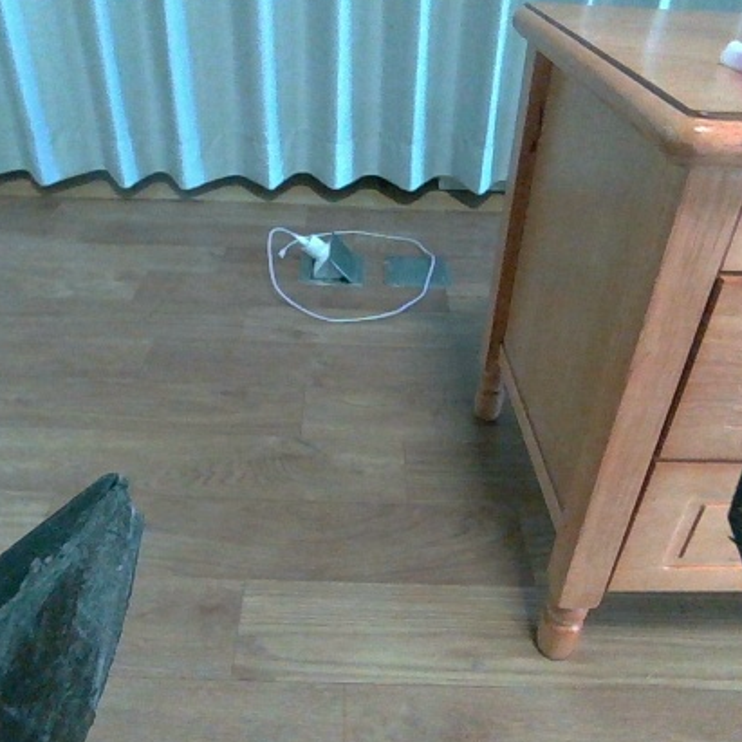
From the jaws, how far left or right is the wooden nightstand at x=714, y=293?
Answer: The side offset from the fingertips to the wooden nightstand at x=714, y=293 works out to 21.0 centimetres to the right.
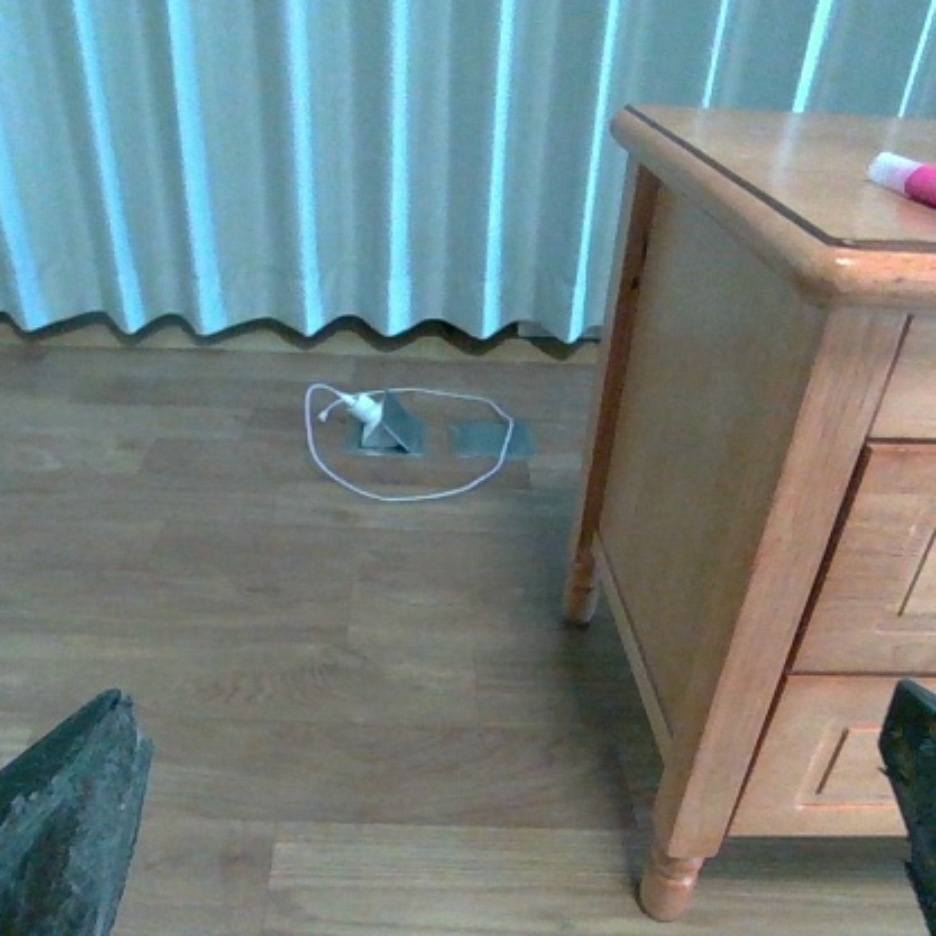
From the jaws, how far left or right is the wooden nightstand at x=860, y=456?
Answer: The side offset from the fingertips to the wooden nightstand at x=860, y=456 works out to 21.0 centimetres to the right.
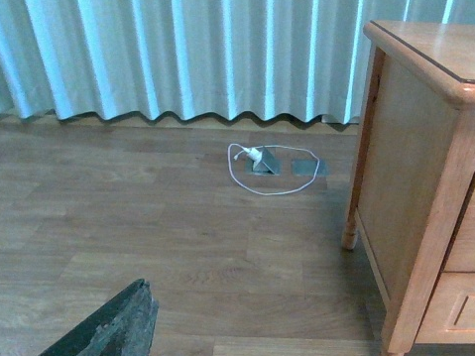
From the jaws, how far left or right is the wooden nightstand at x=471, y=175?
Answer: The side offset from the fingertips to the wooden nightstand at x=471, y=175 works out to 20.7 centimetres to the right.
